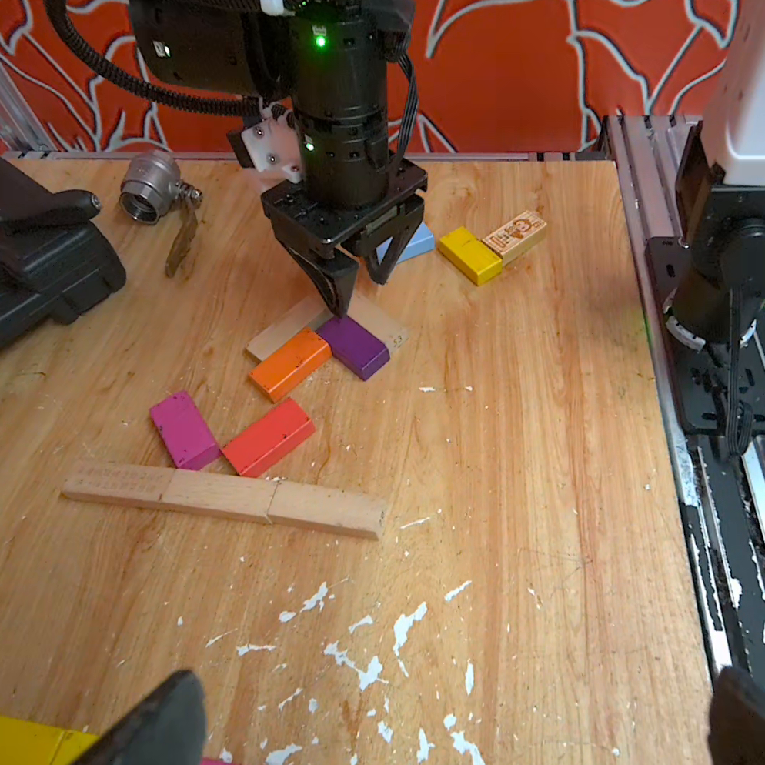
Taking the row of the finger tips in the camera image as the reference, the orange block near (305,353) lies above it.
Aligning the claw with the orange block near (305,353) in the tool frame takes 121 mm to the left and 70 mm down.
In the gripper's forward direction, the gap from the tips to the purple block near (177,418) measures 280 mm.
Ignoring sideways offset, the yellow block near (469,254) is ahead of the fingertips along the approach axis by 418 mm.
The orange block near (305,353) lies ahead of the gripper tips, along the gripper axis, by 328 mm.
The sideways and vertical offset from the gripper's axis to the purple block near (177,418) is 209 mm to the left and 99 mm down.
